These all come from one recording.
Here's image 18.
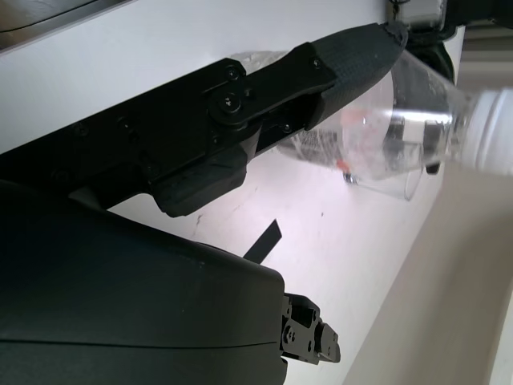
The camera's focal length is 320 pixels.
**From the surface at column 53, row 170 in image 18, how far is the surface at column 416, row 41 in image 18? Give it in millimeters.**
387 mm

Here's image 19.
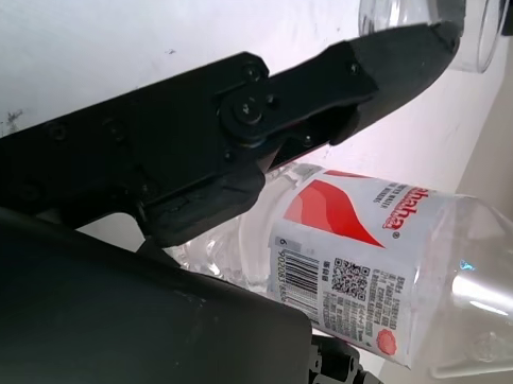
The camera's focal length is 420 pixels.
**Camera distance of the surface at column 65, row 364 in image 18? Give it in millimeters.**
48 mm

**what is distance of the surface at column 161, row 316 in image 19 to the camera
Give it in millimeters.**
66 mm

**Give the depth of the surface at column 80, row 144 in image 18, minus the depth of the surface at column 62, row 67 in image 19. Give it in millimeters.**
-76 mm

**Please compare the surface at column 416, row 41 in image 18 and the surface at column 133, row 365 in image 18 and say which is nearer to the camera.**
The surface at column 133, row 365 in image 18

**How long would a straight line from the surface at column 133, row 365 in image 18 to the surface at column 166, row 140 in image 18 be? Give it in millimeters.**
45 mm

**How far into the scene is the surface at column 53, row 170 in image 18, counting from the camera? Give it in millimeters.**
62 mm

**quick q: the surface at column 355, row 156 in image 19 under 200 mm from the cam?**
No

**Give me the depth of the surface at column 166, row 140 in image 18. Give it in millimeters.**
69 mm

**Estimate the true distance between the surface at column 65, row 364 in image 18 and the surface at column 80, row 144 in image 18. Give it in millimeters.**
41 mm

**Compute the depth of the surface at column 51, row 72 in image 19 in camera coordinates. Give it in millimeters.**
138 mm

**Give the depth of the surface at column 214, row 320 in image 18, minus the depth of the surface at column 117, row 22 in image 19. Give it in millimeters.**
-79 mm

